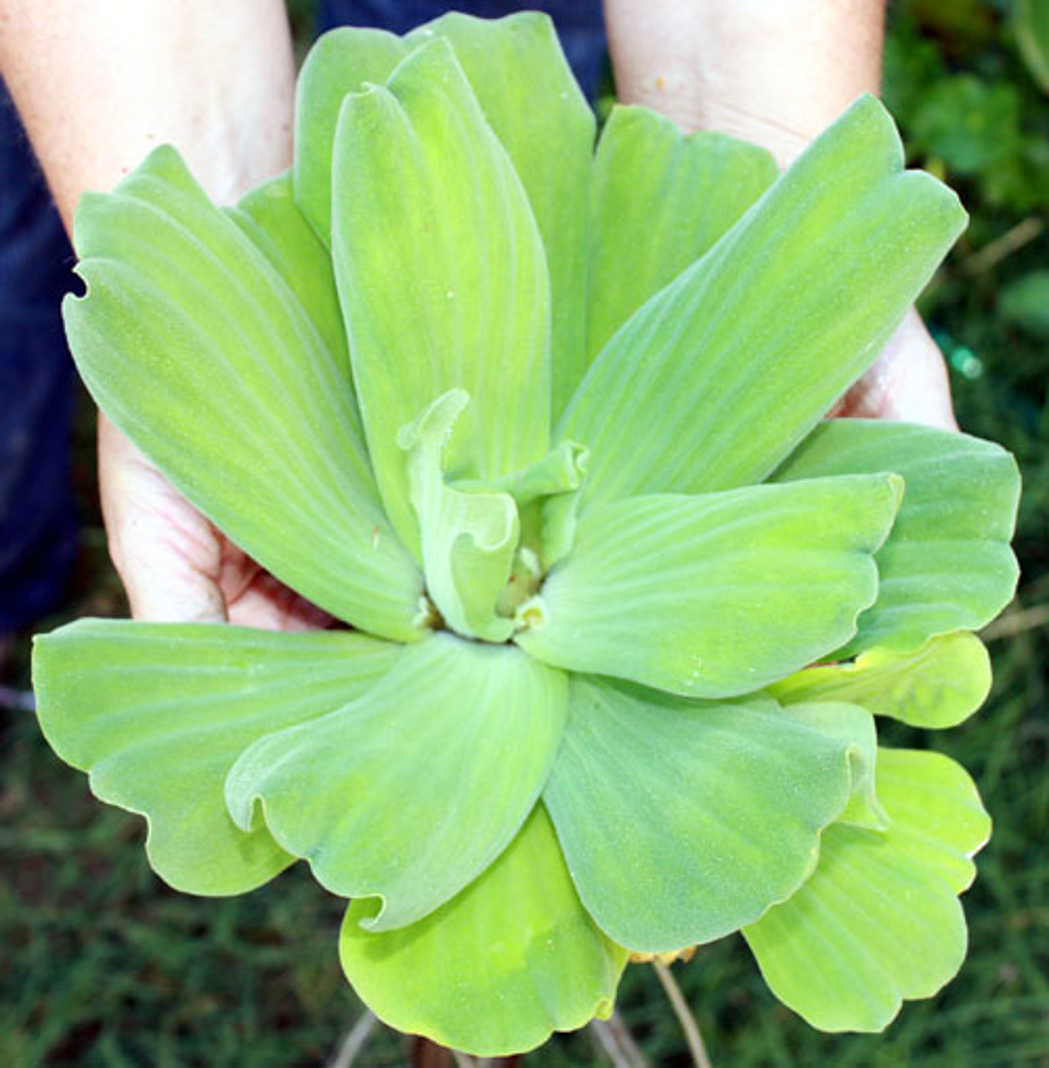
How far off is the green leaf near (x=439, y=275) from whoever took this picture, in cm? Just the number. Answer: 57.7
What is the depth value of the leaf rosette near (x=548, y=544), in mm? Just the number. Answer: 600
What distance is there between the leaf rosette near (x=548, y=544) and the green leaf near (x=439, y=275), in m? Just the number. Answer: 0.082
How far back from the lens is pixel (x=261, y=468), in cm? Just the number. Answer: 57.3
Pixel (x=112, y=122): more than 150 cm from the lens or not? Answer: no
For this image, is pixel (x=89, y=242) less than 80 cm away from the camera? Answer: yes
